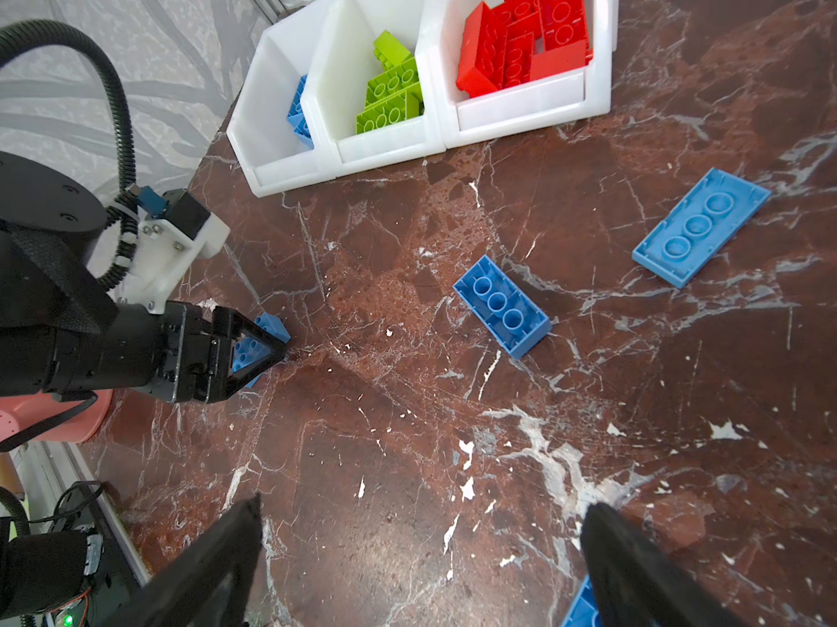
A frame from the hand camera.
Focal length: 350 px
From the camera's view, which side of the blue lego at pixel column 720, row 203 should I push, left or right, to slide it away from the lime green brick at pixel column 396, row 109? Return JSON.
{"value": "left"}
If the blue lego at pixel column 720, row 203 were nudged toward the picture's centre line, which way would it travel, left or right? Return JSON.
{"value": "left"}
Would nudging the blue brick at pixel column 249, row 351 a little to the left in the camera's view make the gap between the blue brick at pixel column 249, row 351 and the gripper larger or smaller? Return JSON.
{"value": "larger"}
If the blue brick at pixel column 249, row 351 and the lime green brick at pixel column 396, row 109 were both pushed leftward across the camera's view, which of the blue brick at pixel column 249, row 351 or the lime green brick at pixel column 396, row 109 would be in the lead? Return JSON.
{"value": "the blue brick"}
